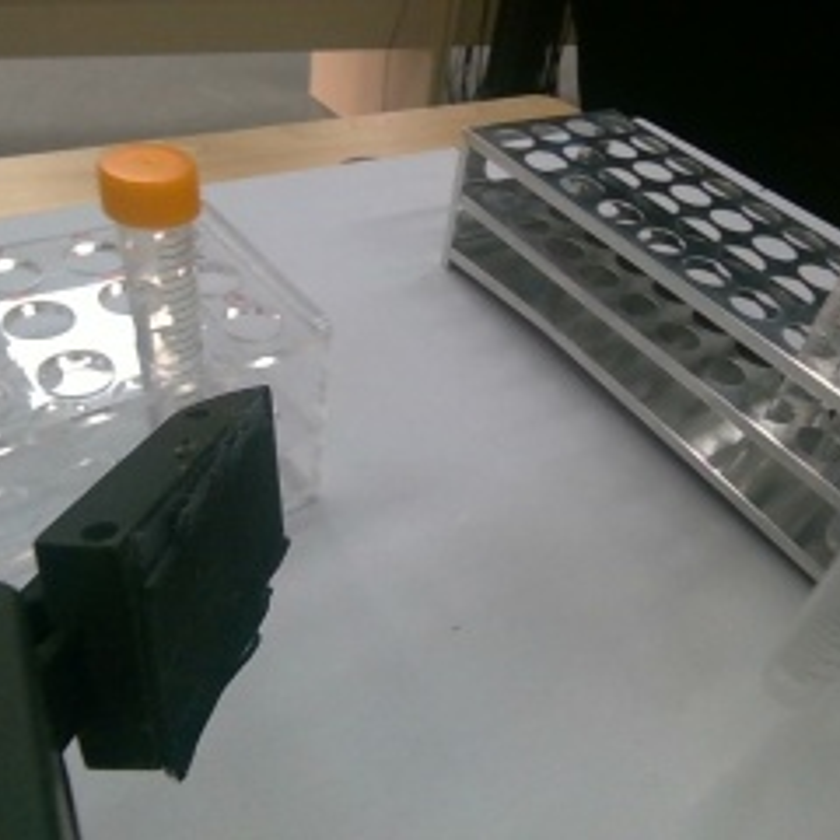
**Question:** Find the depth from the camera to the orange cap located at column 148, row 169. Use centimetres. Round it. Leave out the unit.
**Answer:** 16

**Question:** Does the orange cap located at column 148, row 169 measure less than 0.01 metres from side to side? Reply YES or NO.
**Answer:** NO

